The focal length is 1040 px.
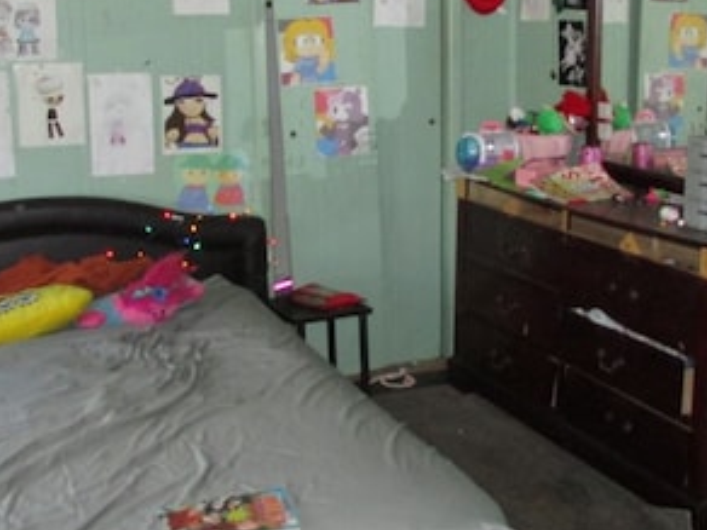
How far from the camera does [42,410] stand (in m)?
2.92

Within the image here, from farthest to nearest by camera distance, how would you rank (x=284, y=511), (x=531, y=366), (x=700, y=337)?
(x=531, y=366) > (x=700, y=337) > (x=284, y=511)

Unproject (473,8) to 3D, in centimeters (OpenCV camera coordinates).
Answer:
(54, -115, 455)

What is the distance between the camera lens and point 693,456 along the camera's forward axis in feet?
10.3

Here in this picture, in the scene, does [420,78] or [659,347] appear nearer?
[659,347]

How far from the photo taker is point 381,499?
229cm

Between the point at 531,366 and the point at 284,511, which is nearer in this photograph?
the point at 284,511

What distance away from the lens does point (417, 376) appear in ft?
15.5

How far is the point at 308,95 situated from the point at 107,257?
109 cm

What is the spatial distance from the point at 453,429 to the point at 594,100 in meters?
1.42

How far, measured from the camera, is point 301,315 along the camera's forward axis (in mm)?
4102

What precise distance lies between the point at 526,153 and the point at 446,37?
84 cm

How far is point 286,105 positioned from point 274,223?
1.69ft

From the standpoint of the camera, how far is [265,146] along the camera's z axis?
14.4 feet

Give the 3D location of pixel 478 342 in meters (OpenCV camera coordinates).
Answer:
(0.53, 0.32, 4.38)

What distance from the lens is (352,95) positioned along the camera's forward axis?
4.50 m

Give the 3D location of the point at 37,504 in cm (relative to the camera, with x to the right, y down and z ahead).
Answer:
(-69, 52, 238)

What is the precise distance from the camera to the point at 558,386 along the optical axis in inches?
151

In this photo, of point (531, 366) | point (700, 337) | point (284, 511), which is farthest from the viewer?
point (531, 366)

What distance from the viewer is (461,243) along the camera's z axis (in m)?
4.41

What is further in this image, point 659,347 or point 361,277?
point 361,277

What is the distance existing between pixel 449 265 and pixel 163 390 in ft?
6.98

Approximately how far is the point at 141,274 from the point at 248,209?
0.63 m
